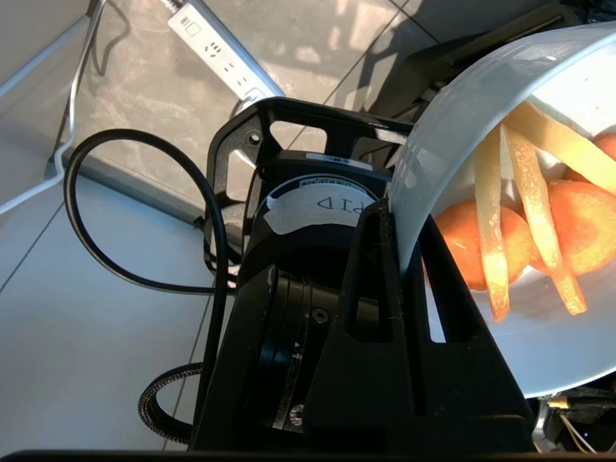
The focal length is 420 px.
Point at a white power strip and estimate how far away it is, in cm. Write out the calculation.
Position in the image: (222, 50)
Edges: (210, 68), (240, 42)
Size in pixels = √((240 - 210)² + (68 - 42)²) = 40 px
True size ≈ 6.6 cm
Depth = focal length · true size / size in pixels = 420 · 6.6 / 40 = 69.3 cm
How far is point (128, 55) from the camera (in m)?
0.72
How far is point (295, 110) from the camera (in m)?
0.25
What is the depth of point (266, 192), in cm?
25.1
